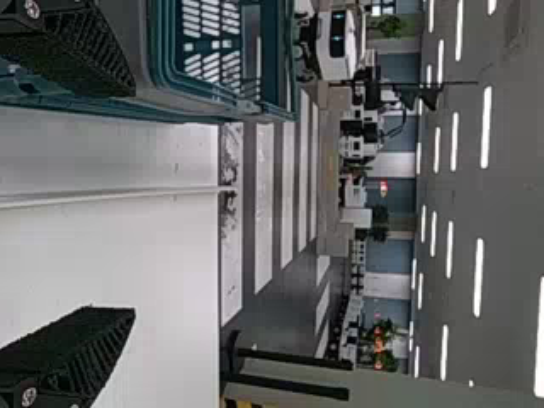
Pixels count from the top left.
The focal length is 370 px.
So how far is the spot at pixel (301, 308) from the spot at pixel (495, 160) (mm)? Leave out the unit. 3560
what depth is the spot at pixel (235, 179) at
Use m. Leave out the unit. 2.731
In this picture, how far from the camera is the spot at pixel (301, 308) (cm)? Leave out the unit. 544.3
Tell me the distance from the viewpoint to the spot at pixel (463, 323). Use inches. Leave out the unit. 265.7
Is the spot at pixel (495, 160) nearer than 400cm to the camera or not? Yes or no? No.
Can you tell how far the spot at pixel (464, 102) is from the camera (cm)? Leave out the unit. 725.7
